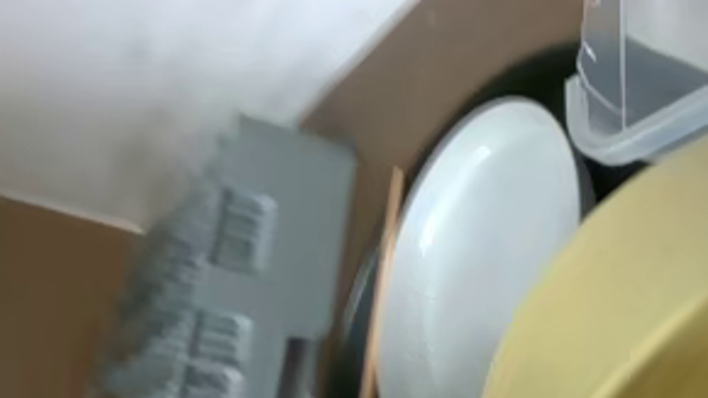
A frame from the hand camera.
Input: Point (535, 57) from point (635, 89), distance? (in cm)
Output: 20.3
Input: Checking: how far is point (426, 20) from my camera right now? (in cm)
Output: 62.0
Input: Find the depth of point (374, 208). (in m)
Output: 0.602
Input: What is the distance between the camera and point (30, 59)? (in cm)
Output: 86.1
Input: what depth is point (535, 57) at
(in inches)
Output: 15.8
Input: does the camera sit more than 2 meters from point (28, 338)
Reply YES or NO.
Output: NO.
